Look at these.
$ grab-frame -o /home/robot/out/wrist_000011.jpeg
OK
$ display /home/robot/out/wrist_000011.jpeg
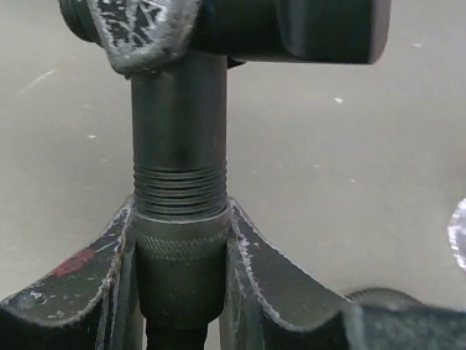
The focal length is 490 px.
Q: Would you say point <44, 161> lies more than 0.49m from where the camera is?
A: Nope.
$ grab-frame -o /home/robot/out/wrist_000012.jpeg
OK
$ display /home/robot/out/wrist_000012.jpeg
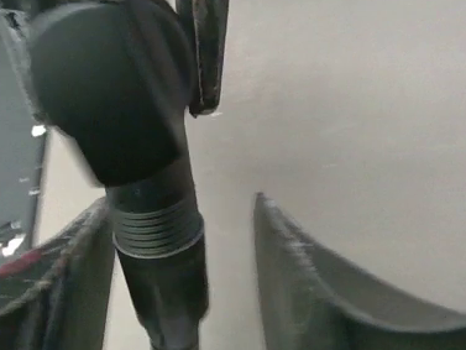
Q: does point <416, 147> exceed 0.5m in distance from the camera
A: Nope.
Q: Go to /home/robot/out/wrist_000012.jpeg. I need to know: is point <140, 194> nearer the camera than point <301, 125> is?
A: Yep.
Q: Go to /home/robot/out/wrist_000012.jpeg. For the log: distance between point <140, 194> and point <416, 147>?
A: 0.223m.
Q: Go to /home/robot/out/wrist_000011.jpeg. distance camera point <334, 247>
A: 0.324m.
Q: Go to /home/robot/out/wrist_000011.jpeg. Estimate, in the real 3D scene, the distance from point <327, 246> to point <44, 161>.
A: 0.185m.
